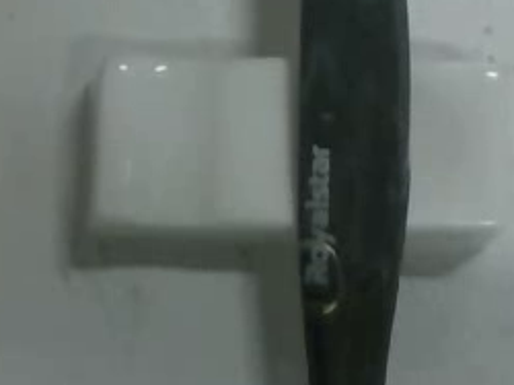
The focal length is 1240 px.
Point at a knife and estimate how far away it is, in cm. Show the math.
Location: (352, 169)
Opposite edges: (299, 233), (404, 233)
Span in the image = 404 - 299 = 105 px
True span: about 1.8 cm
Depth = focal length * true span / span in the image = 1240 * 1.8 / 105 = 21.3 cm
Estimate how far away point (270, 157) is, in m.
0.222
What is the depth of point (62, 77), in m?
0.241
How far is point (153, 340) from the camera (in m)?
0.235
